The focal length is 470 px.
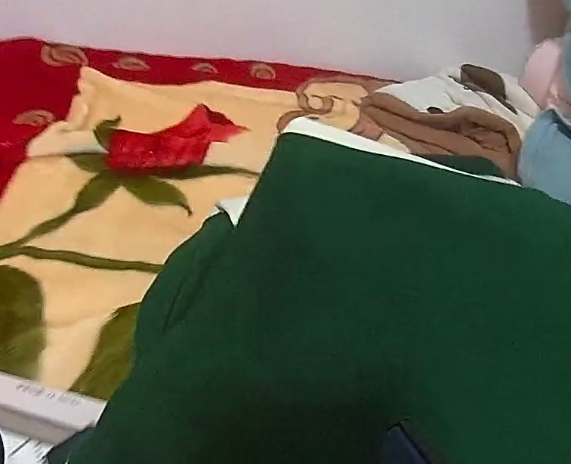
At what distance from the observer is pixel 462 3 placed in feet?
2.378

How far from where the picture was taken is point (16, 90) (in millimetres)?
658

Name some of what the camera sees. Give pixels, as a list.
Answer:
- dark green garment [376,366]

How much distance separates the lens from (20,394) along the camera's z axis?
36.5cm

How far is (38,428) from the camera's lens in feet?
1.158

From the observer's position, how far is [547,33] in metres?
0.752
